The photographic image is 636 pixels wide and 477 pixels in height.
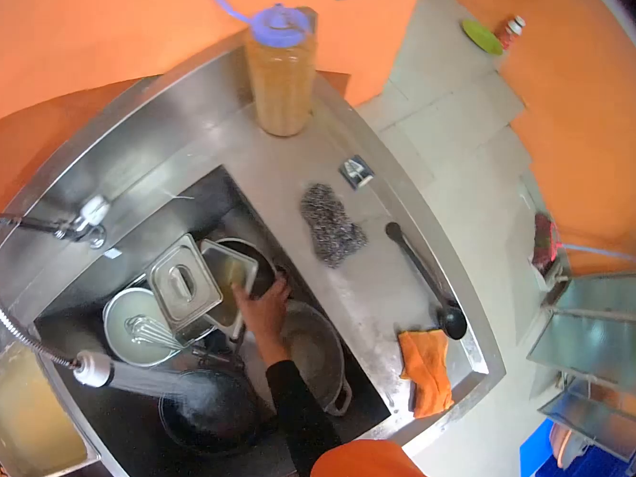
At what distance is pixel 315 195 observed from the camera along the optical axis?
17.29 inches

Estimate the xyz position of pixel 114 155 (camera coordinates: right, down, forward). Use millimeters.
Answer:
(-321, -145, 378)

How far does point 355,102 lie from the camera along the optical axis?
0.852 metres

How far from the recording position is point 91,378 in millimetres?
255

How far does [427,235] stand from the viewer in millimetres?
449

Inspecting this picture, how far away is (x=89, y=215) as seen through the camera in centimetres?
32.8

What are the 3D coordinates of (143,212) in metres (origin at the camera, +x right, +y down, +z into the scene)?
(-0.281, -0.049, 0.415)

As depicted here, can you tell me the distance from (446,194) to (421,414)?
2.872ft

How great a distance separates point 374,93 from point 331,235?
2.085 feet

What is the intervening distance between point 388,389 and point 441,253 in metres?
0.233

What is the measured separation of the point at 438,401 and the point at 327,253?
0.305 m

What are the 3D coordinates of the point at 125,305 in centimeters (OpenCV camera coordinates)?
(-45.4, 15.6, 57.3)

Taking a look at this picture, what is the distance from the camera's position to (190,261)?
1.961ft

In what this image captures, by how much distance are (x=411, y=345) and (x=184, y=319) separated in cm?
46.5

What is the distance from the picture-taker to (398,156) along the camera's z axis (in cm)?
101.0

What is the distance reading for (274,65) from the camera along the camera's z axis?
0.294 metres

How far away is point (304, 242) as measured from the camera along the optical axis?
0.434m

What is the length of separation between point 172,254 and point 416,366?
1.809 ft
